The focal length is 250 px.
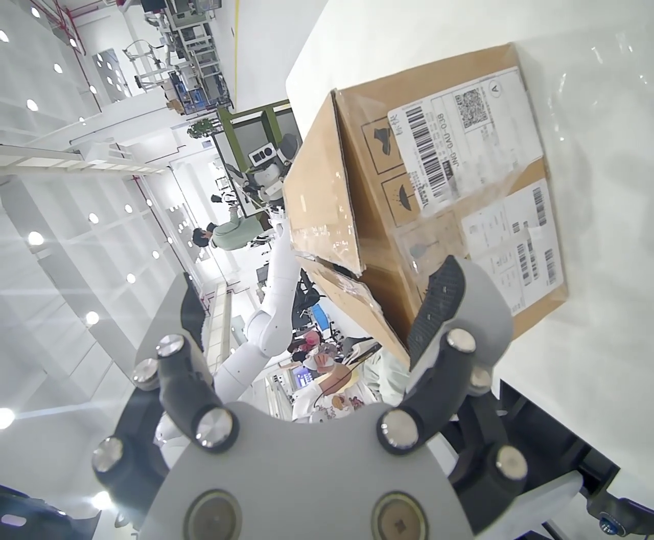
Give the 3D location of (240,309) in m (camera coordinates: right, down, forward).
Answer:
(-2.144, 1.343, 6.605)

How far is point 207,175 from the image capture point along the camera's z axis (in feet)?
20.202

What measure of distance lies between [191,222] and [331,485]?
733.1 cm

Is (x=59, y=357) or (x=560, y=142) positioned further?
(x=59, y=357)

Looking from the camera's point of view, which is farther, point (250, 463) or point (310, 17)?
point (310, 17)

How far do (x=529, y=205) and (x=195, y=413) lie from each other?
0.846 ft

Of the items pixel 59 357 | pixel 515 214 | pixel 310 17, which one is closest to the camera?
pixel 515 214

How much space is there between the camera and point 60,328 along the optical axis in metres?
3.655

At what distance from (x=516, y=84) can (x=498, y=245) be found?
0.419ft

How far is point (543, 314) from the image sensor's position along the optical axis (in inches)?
8.36

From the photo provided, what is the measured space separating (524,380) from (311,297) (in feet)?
11.260

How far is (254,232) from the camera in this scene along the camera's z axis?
268.1 cm

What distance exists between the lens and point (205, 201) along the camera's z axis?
6.301m

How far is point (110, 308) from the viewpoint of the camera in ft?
14.995

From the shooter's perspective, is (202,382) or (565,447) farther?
(565,447)

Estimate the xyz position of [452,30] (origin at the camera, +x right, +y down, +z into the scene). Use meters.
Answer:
(0.125, -0.213, 0.207)

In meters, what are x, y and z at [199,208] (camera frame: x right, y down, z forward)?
(-3.155, -1.342, 6.345)

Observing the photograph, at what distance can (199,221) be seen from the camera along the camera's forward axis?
21.031 feet

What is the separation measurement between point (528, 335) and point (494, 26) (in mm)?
321

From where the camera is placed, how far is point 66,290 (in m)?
3.906

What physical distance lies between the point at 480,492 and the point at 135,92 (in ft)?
25.297

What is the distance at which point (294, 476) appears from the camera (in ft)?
0.163

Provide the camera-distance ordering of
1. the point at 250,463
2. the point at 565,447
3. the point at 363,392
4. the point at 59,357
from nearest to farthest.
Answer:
the point at 250,463 < the point at 565,447 < the point at 363,392 < the point at 59,357
